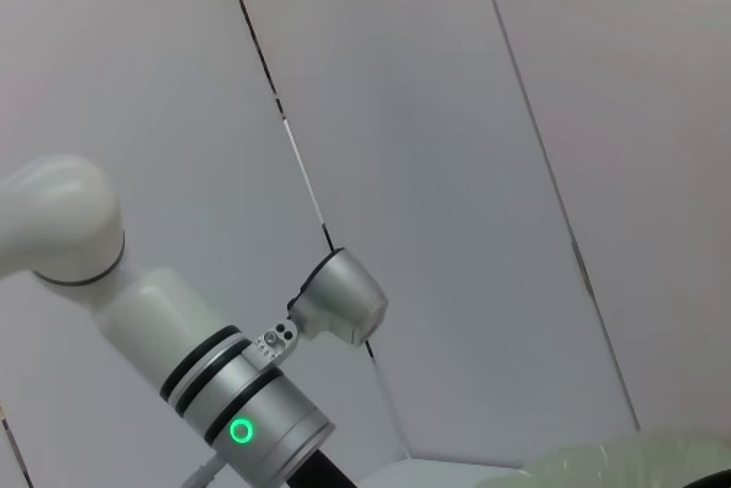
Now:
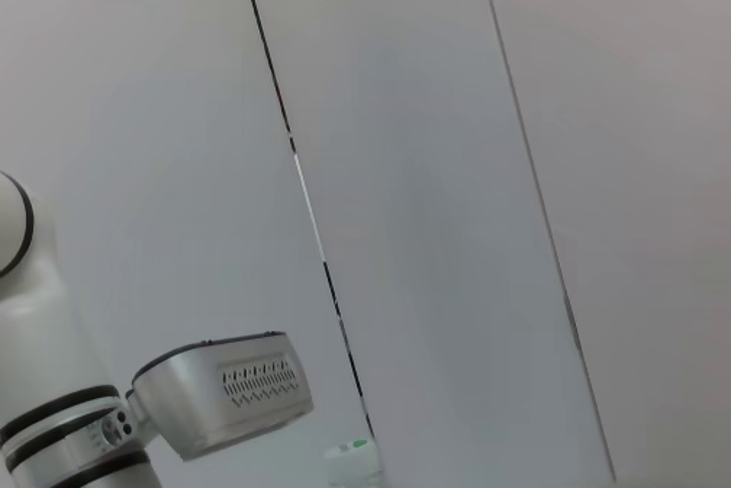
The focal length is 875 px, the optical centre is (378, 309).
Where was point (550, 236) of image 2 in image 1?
[551, 177]
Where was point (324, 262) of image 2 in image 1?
[322, 224]
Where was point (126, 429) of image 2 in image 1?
moved
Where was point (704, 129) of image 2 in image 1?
[708, 47]
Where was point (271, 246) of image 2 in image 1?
[265, 212]
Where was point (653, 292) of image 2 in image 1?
[665, 230]
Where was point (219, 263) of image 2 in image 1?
[212, 235]
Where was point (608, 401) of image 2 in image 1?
[625, 348]
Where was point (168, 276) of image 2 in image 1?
[160, 253]
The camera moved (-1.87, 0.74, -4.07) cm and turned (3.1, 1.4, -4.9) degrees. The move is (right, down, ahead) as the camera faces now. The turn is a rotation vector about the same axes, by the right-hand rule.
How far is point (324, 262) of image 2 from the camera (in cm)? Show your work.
Match in image 1: (322, 224)
Lens distortion: small
With the camera's turn undone = (322, 224) rotated by (-3.1, -1.4, 4.9) degrees = (306, 266)
Disparity in x = 306 - 324 = -18 px
Pixels from centre = 306 - 378 = -72 px
Depth = (focal length × move right - pixels from centre × move ahead) / disparity = (875 × (-1.87) - (-72) × (-4.07)) / (-18) = (-1636.25 - 293.04) / (-18) = -1929.29 / (-18) = 107.2 cm
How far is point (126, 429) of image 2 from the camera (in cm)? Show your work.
Match in image 1: it moved, so can't triangulate
Depth by eye ≈ 44.3 cm
